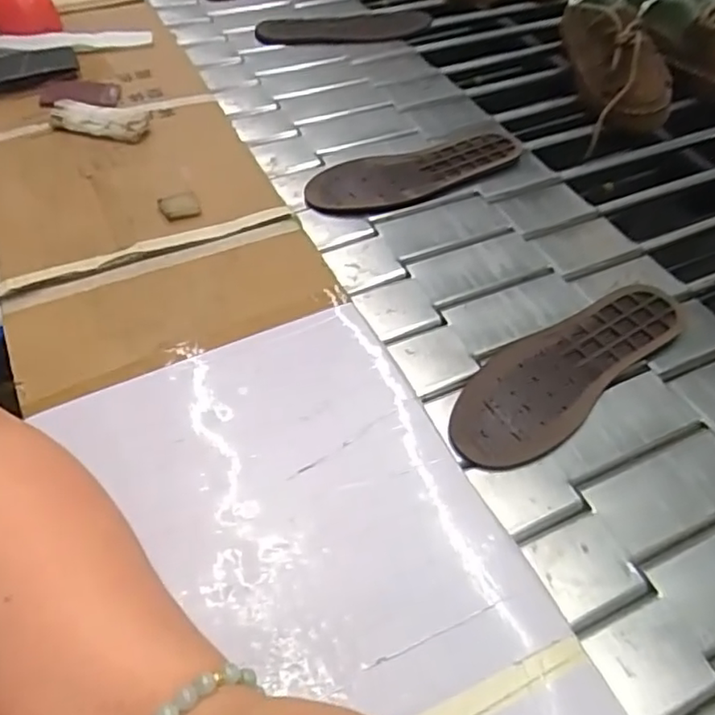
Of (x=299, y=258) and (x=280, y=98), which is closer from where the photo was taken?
(x=299, y=258)

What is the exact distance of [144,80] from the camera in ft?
2.291

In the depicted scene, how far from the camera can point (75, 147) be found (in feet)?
2.009

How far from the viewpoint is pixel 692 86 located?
0.796 meters

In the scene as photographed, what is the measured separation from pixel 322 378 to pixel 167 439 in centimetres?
11.2

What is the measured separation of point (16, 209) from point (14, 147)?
9.1cm

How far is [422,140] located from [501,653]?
55.8 cm

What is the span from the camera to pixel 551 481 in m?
0.448

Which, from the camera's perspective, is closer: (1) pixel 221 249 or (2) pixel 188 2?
(1) pixel 221 249

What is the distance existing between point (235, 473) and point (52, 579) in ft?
0.554

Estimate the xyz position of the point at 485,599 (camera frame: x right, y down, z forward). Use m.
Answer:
(0.072, 0.136, 0.351)

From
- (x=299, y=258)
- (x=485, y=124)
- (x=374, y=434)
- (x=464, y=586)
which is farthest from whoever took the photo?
(x=485, y=124)

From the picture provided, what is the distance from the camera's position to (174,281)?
0.497 meters

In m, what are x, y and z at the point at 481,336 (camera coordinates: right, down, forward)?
(0.106, -0.018, 0.534)

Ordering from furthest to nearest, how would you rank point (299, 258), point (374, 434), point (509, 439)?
point (299, 258)
point (509, 439)
point (374, 434)

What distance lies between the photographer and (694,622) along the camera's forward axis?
387 millimetres

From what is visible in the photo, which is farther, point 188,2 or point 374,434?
point 188,2

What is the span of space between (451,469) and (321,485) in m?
0.084

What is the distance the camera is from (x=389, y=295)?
0.564 metres

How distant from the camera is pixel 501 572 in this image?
36.2 centimetres

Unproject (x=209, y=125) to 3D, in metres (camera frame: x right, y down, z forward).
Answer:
(-0.153, -0.241, 0.648)

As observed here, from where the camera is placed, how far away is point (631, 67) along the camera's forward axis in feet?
2.400

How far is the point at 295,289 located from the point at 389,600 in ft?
0.812
